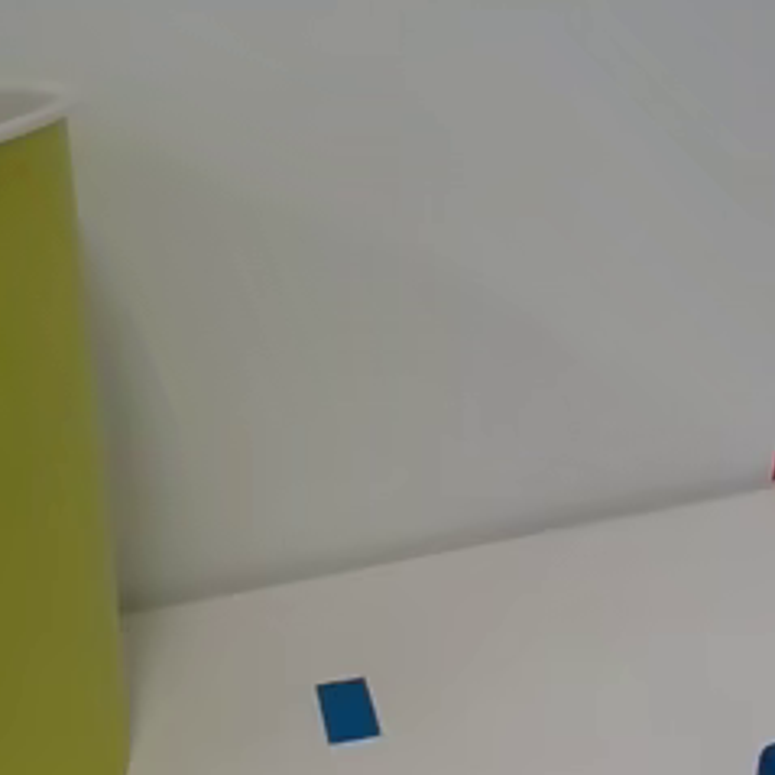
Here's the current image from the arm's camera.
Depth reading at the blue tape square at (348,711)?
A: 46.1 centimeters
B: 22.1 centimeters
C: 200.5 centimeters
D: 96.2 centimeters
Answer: A
